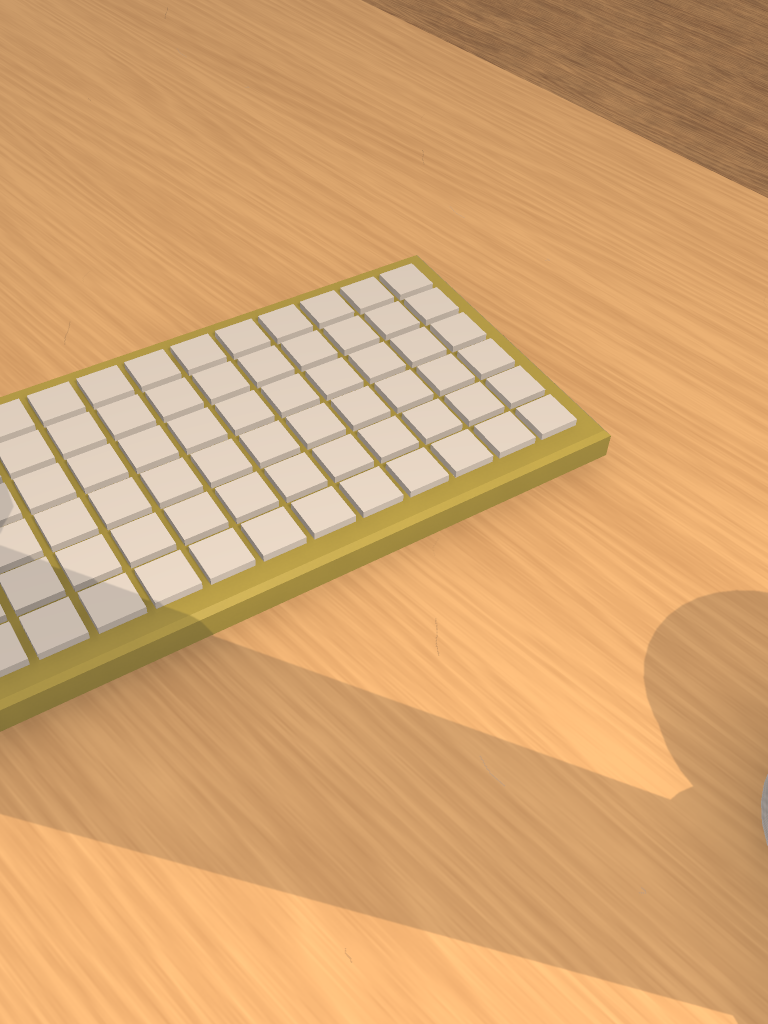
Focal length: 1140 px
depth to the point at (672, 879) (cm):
31.8
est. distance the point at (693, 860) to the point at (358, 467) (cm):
16.7
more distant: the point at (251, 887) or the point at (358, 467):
point at (358, 467)
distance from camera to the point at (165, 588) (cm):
35.9
